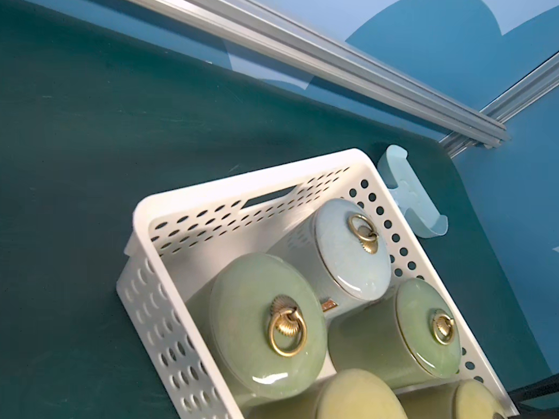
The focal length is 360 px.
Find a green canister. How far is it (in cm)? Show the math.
Pixel: (398, 339)
Edge pixels: (384, 296), (402, 387)
Span in pixels = sqrt((402 - 384)**2 + (387 - 296)**2) = 93 px
Real span ~ 6.8 cm
Distance = focal length * real span / span in pixels = 360 * 6.8 / 93 = 26.3 cm
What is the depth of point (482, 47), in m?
0.528
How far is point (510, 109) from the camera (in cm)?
66.8
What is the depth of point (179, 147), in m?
0.322
